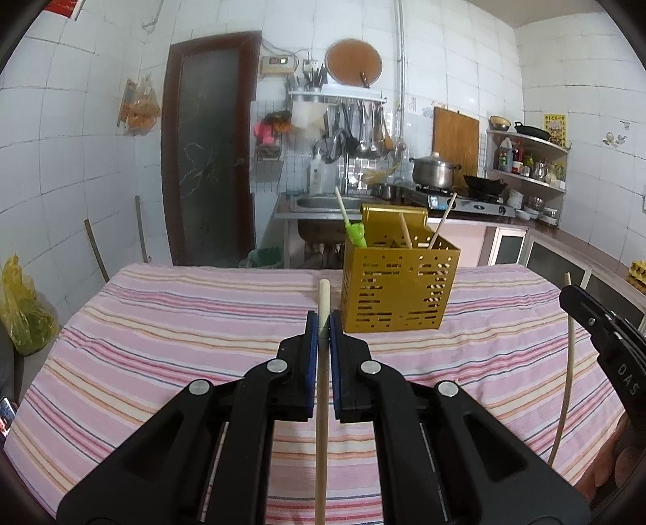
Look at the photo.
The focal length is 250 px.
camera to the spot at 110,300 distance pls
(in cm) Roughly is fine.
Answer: Approx. 33 centimetres
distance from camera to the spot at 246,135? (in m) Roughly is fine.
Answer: Approx. 1.37 metres
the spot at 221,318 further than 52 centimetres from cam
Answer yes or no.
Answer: No
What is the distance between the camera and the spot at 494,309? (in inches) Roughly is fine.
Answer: Approx. 15 inches
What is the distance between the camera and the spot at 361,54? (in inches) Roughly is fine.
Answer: Approx. 47 inches
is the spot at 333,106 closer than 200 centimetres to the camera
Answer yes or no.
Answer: Yes
